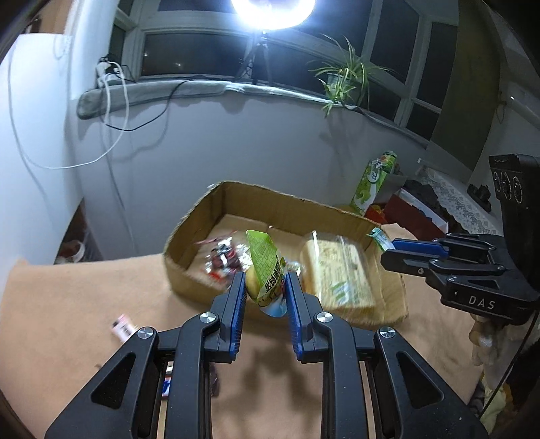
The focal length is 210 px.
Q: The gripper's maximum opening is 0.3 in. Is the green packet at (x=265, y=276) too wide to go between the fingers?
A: Yes
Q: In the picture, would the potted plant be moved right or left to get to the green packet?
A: Left
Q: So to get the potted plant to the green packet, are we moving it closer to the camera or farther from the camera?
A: Closer
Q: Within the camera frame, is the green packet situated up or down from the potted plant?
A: Down
